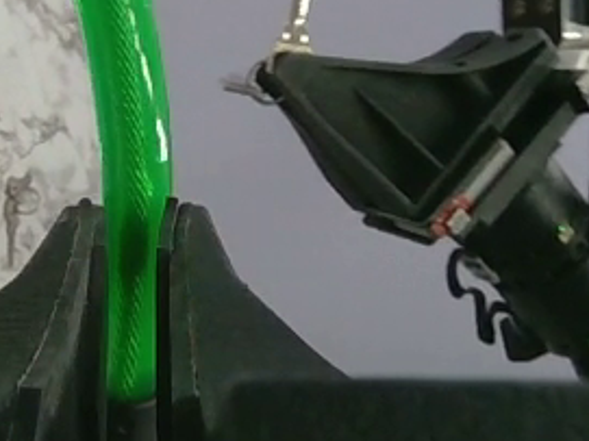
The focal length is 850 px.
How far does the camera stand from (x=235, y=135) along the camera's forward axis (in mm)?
860

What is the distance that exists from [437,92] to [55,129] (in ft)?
1.268

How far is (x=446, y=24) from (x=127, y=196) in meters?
0.750

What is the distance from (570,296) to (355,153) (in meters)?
0.121

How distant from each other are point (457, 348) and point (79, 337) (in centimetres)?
81.2

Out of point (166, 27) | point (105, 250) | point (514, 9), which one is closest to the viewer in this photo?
point (105, 250)

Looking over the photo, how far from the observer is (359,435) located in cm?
3.4

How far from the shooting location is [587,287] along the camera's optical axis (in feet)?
1.269

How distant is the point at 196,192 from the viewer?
865mm

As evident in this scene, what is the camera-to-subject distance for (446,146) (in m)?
0.356

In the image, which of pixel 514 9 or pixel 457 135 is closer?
pixel 457 135

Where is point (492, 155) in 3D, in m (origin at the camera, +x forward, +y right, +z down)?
(0.348, 0.077, -0.026)

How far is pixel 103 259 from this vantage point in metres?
0.116

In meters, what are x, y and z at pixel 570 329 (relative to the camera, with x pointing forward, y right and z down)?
(0.401, 0.119, 0.046)

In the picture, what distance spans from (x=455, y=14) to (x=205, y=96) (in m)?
0.259

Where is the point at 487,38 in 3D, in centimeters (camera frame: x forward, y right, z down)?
(39.3, 8.7, -8.3)

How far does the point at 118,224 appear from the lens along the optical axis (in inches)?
5.35

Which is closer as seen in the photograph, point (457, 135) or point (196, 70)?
point (457, 135)

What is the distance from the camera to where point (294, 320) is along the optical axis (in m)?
0.875

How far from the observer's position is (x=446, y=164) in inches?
13.86

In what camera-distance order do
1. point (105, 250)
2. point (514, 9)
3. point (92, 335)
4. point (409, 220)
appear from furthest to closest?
point (514, 9) → point (409, 220) → point (105, 250) → point (92, 335)

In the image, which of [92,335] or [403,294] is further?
[403,294]

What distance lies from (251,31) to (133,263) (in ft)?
2.447
